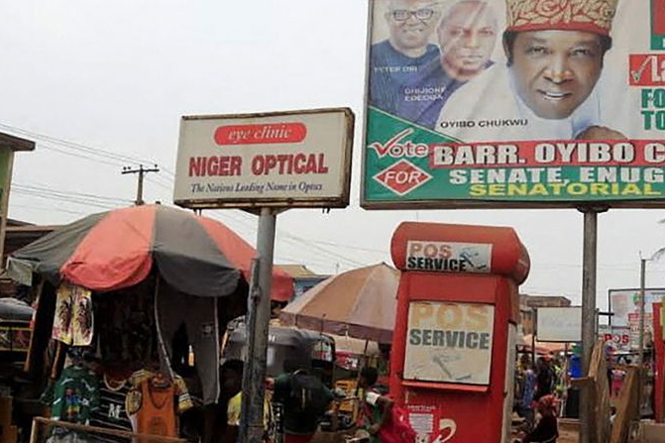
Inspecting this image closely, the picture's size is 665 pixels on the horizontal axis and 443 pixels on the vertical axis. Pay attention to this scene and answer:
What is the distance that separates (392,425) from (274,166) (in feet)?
11.2

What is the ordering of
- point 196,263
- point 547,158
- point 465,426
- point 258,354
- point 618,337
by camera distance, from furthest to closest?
1. point 618,337
2. point 547,158
3. point 465,426
4. point 196,263
5. point 258,354

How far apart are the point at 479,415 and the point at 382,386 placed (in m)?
2.85

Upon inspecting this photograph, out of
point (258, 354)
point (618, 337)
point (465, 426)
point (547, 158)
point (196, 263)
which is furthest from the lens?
point (618, 337)

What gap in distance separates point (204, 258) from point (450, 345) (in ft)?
15.1

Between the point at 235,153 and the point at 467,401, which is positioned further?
the point at 467,401

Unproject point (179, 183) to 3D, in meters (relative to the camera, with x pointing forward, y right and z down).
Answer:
(7.81, -1.25, -0.31)

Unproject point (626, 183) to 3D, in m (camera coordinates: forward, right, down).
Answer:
(14.34, 4.45, -0.57)

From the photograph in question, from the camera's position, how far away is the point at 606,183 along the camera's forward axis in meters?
14.4

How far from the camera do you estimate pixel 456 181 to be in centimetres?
1494

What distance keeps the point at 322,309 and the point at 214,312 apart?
759cm

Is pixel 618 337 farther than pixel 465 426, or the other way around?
pixel 618 337

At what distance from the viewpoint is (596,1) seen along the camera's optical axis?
15.1 metres

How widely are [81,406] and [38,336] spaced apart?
1.44m

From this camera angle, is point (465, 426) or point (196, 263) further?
point (465, 426)

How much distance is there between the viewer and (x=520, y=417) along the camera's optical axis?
83.2 ft

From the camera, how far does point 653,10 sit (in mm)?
14771

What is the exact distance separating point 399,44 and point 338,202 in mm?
8963

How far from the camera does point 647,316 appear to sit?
40.3 m

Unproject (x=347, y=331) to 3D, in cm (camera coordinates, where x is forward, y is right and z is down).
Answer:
(1780, 28, 206)

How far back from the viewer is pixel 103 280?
8.20m

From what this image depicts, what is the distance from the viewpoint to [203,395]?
9.94 m

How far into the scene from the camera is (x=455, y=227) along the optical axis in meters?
12.6
